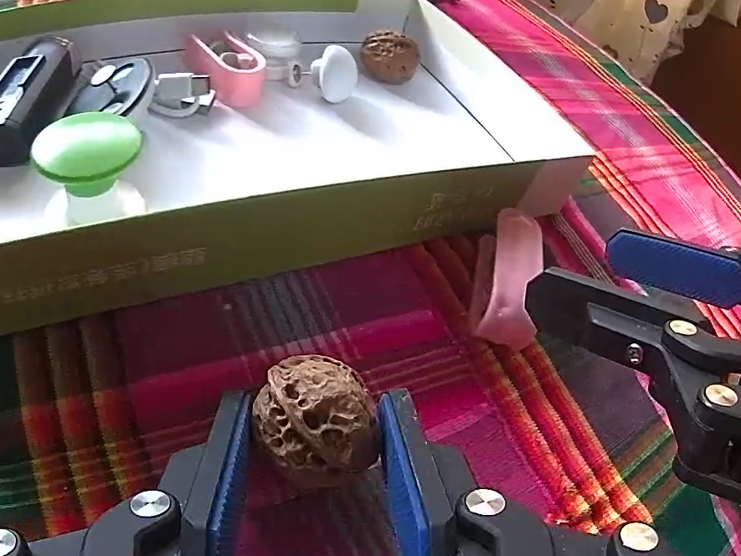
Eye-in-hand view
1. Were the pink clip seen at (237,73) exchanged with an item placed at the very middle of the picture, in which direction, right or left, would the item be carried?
left
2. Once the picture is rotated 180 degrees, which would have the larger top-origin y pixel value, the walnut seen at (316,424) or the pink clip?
the pink clip
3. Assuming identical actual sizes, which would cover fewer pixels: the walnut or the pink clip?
the pink clip
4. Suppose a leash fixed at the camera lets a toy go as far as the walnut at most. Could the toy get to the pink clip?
no
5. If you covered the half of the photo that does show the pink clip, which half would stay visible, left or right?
right
